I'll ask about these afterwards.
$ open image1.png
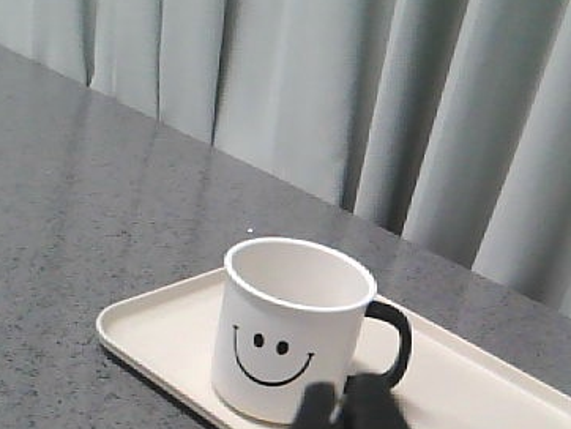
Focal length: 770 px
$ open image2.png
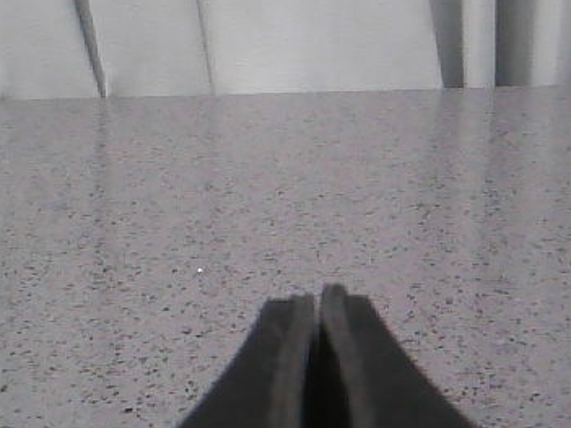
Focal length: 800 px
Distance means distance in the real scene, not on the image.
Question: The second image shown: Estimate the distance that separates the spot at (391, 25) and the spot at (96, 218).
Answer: 31.1 cm.

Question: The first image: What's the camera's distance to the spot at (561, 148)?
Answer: 68.6 cm.

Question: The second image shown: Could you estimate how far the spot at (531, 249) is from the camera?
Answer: 36.4 cm.

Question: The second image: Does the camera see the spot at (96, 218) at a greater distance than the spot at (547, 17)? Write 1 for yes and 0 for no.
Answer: 0

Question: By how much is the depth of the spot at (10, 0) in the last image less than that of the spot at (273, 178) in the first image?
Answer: 25.5 cm.

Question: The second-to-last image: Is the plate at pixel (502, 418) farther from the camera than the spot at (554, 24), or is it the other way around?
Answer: The spot at (554, 24).

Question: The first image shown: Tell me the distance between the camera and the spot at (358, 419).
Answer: 9.6 cm.

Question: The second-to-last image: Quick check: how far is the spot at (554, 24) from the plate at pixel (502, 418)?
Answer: 36.1 cm.

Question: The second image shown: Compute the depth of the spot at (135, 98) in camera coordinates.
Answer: 64.7 cm.

